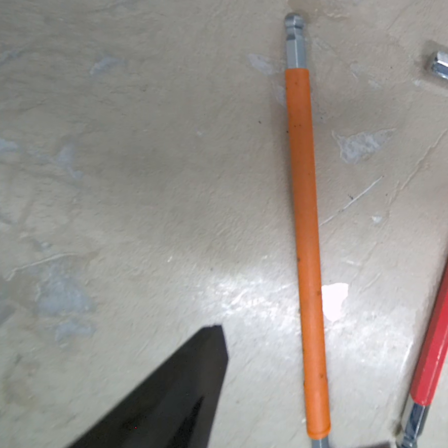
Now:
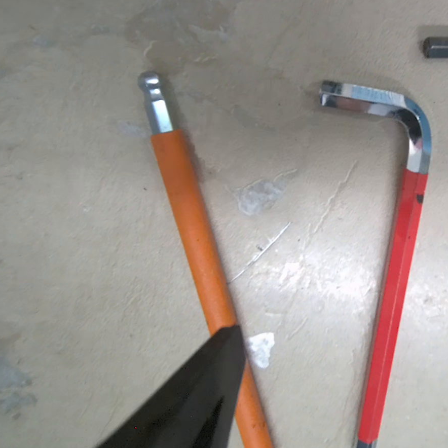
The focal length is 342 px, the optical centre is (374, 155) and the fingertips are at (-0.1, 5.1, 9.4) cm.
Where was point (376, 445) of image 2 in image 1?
[428, 411]
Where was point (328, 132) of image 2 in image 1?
[427, 99]
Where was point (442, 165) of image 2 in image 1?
out of view
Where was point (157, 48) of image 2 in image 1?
out of view
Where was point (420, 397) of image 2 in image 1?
out of view
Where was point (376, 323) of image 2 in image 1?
[440, 287]
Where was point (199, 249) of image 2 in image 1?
[308, 185]
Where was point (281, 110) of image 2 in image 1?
[391, 72]
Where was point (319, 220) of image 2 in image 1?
[406, 179]
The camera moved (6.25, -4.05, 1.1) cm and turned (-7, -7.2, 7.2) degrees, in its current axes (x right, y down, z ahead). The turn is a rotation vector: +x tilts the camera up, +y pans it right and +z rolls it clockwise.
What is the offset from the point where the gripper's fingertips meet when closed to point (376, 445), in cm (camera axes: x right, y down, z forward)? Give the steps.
Same point in image 1: (428, 411)
Lens distortion: small
Without the rotation = (428, 411) rotated by (7, 7.2, -7.2) degrees = (495, 347)
Shift in x = 495 - 376 = 119 px
Pixels from centre = 495 - 374 = 121 px
Depth = (focal length * move right - pixels from centre * move ahead) / shift = (342 * 6.25 - 121 * 1.1) / 119 = (2137.5 - 133.1) / 119 = 2004.4 / 119 = 16.8 cm
Right of the camera ~ 0.1 cm
Down from the camera ~ 13.4 cm
From the fingertips = (right, down, depth) - fingertips = (0.1, 13.4, 16.8) - (-0.1, 5.1, 9.4) = (0.2, 8.3, 7.4) cm
Between the fingers? no
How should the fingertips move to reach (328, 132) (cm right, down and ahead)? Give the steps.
Same point in image 1: (427, 99)
Lens distortion: small
Without the rotation = (427, 99) rotated by (7, 7.2, -7.2) degrees = (464, 43)
Shift in x = 464 - 328 = 136 px
Pixels from centre = 464 - 374 = 90 px
Depth = (focal length * move right - pixels from centre * move ahead) / shift = (342 * 6.25 - 90 * 1.1) / 136 = (2137.5 - 99) / 136 = 2038.5 / 136 = 15.0 cm
Right of the camera = (x - centre x) * depth / focal length = (328 - 374) * 15.0 / 342 = -2.0 cm
Down from the camera = (y - centre y) * depth / focal length = (132 - 155) * 15.0 / 342 = -1.0 cm
From the fingertips = (right, down, depth) - fingertips = (-2.0, -1.0, 15.0) - (-0.1, 5.1, 9.4) = (-1.9, -6.1, 5.6) cm
Between the fingers? no
